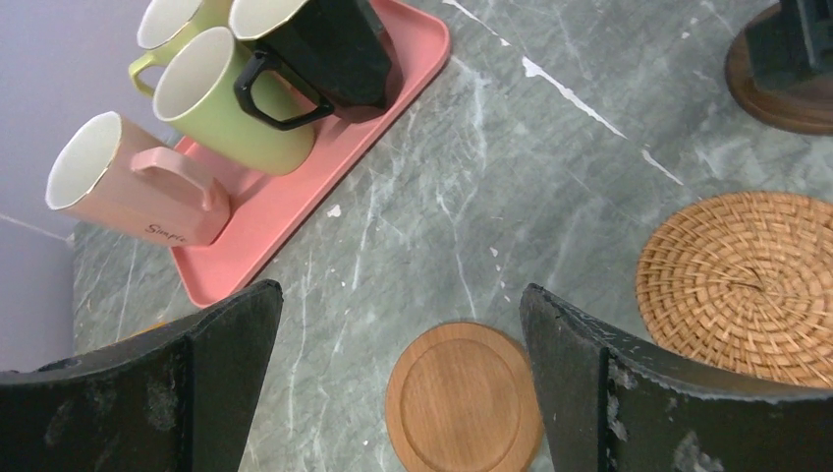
Q: how much to nudge the hand left or right for the wooden coaster seen at x=461, y=403
A: The left/right displacement of the wooden coaster seen at x=461, y=403 relative to the tool tip is 0.031 metres right.
Q: how much to nudge the hand left or right for the black cup seen at x=325, y=46
A: The left/right displacement of the black cup seen at x=325, y=46 relative to the tool tip is 0.053 metres left.
Q: how much to nudge the hand left or right for the woven coaster seen at x=736, y=260
A: The left/right displacement of the woven coaster seen at x=736, y=260 relative to the tool tip is 0.155 metres right.
Q: How far should I advance the hand so its fingertips are level with the woven coaster seen at x=736, y=260?
A: For the fingertips to be even with the woven coaster seen at x=736, y=260, the arm must advance 0.036 metres.
Q: Advance the TCP 0.1 metres along its approach direction: would it remain short of the black cup seen at x=325, y=46?
A: yep
